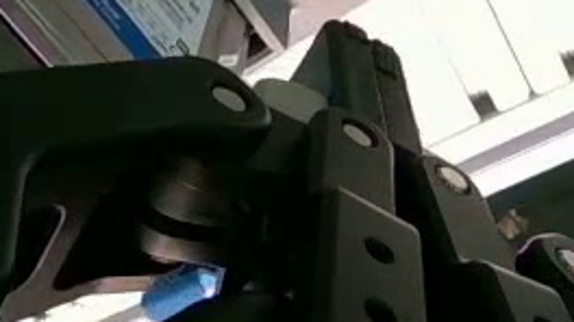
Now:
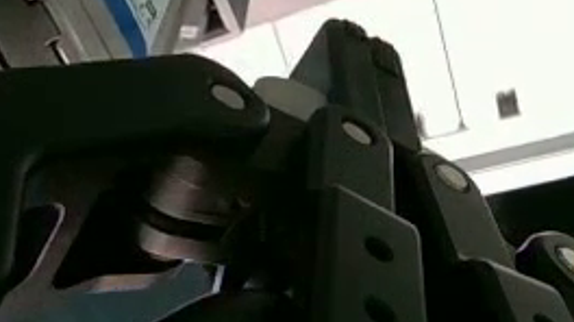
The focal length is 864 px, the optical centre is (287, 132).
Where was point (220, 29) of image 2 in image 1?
[263, 51]
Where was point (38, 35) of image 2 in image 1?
hidden
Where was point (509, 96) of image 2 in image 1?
out of view
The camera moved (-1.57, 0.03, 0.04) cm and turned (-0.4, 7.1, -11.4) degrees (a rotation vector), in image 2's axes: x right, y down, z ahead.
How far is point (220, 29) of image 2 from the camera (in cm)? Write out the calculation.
Same point in image 1: (263, 51)
Lens distortion: small
Corrected for the turn = (263, 51) rotated by (0.4, -7.1, 11.4) degrees = (173, 30)
Parallax in x = 173 - 220 = -47 px
Pixels from centre = 173 - 287 = -114 px
Depth = (focal length * move right - pixels from centre * move ahead) / parallax = (864 * (-1.57) - (-114) * 0.04) / (-47) = (-1356.48 - (-4.56)) / (-47) = -1351.92 / (-47) = 28.8 cm
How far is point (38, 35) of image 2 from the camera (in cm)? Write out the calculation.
Same point in image 1: hidden, so can't triangulate
Depth by eye ≈ 17.4 cm
